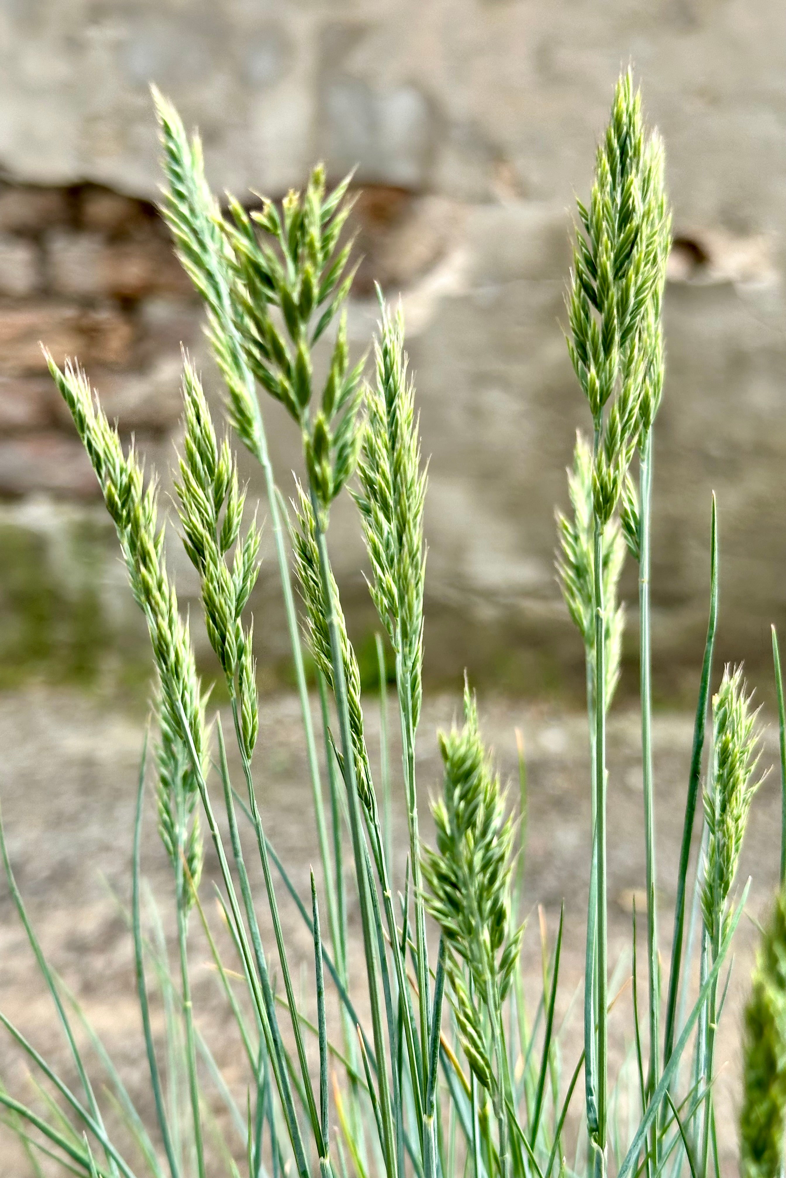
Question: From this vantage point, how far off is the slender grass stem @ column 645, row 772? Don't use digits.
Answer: thirty-three centimetres

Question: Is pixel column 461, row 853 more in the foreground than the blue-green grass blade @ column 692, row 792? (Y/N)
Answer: Y

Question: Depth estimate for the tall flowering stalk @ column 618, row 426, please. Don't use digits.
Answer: twenty-eight centimetres

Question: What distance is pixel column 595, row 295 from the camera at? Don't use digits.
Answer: twenty-eight centimetres

